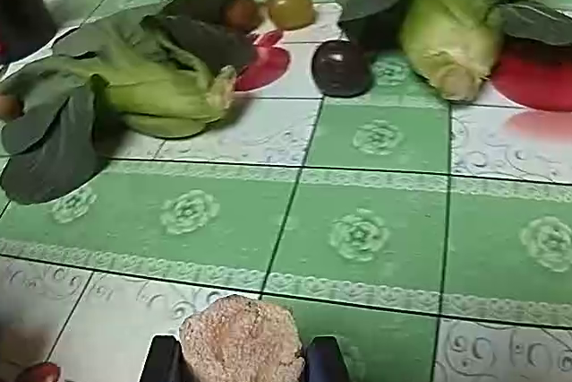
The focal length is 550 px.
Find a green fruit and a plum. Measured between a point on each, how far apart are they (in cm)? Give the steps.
Green fruit: pixel (290, 6), depth ≈ 28.6 cm
Plum: pixel (342, 69), depth ≈ 23.5 cm
Offset in the image plane ≈ 5.2 cm
Depth offset = 28.6 - 23.5 = 5.1 cm
Straight-line distance = sqrt(offset in the image plane^2 + depth offset^2) = sqrt(5.2^2 + 5.1^2) = 7.3 cm
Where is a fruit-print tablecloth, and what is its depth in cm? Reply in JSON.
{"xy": [499, 242], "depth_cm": 17.2}
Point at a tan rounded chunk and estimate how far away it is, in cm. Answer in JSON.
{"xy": [243, 372], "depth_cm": 11.1}
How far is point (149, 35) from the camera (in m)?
0.270
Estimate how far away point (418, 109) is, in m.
0.228
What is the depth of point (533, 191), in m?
0.182
